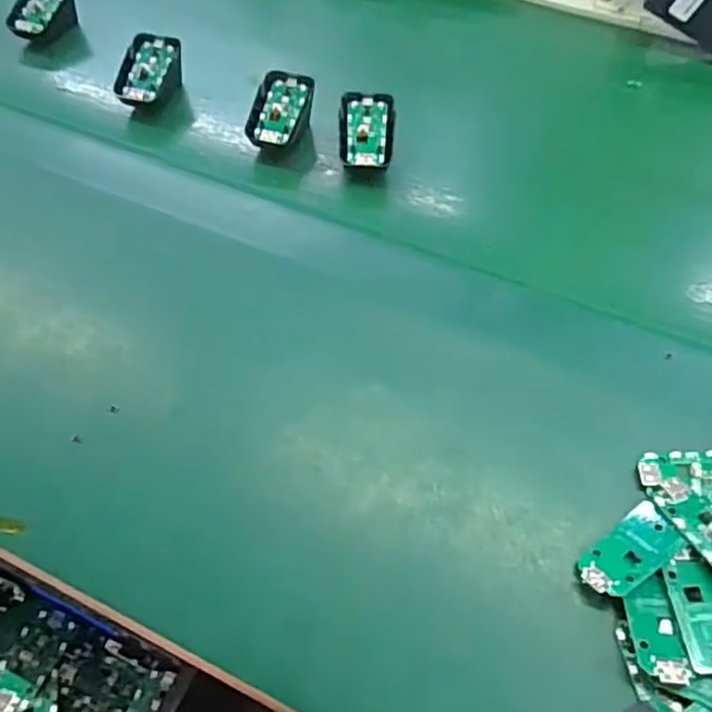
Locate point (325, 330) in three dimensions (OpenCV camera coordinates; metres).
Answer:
(-0.021, -0.017, 0.445)

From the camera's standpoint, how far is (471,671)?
1.089ft

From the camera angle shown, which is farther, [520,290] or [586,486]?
[520,290]

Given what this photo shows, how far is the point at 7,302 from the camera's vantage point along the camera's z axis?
1.459ft

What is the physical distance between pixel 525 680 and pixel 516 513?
3.32 inches

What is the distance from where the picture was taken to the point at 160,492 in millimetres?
389

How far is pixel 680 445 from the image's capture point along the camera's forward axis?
0.392 meters

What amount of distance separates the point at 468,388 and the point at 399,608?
13.9cm

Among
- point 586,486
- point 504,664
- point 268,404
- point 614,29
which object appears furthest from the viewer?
point 614,29

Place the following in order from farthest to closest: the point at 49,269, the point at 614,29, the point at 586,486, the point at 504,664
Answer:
the point at 614,29, the point at 49,269, the point at 586,486, the point at 504,664

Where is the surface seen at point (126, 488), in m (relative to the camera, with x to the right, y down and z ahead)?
(-0.133, 0.077, 0.387)

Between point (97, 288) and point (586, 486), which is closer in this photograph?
point (586, 486)

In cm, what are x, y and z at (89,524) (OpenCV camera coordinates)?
(-14.9, 9.4, 37.2)

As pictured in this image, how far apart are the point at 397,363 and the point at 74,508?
0.686 ft

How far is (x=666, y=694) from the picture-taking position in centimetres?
31.8

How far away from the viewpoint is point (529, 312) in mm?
441

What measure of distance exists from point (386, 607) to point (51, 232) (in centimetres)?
35.1

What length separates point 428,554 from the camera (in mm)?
361

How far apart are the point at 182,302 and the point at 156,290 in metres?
0.021

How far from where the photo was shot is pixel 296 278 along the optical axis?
466 millimetres

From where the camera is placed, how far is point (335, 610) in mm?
349

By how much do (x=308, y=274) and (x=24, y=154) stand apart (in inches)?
10.70

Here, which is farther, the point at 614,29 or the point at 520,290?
the point at 614,29
